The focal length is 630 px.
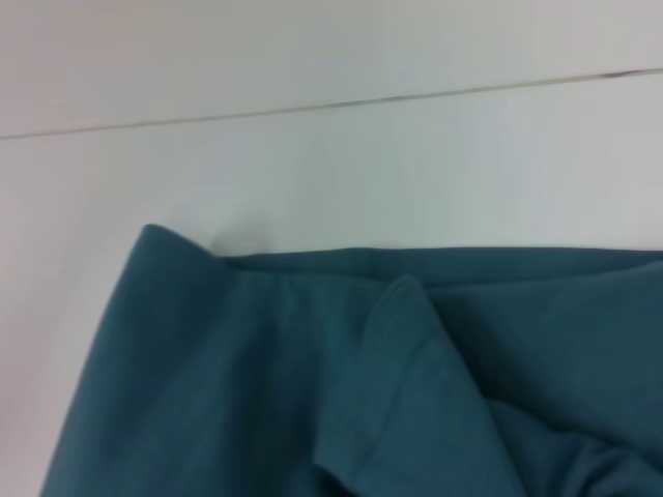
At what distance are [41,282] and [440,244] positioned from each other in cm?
24.6

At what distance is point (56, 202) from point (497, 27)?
0.965 ft

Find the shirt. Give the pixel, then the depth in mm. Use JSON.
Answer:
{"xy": [311, 393], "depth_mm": 266}

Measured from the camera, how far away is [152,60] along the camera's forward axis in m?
0.455

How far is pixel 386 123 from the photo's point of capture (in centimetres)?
33.1

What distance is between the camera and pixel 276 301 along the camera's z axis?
0.969 ft

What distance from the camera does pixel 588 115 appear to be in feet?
0.929

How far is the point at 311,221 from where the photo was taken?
1.045 ft

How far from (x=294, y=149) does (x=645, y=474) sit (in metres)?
0.231

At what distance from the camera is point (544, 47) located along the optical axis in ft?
1.029

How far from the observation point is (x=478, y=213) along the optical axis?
28.1 cm

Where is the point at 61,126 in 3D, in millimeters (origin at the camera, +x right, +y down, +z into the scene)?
(-200, -91, 460)

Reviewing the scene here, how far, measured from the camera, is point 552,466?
213 mm

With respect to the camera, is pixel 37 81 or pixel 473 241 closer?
pixel 473 241

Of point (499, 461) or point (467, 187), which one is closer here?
point (499, 461)

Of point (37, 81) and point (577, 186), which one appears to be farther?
point (37, 81)

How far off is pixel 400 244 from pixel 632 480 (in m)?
0.133

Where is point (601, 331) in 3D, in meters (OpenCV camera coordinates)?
(0.096, 0.029, 0.230)
